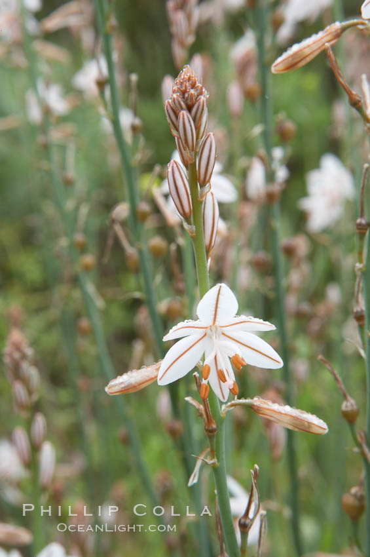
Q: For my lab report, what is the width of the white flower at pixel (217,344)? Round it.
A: 2cm
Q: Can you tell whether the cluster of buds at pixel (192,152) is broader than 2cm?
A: no
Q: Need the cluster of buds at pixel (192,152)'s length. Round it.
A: 3cm
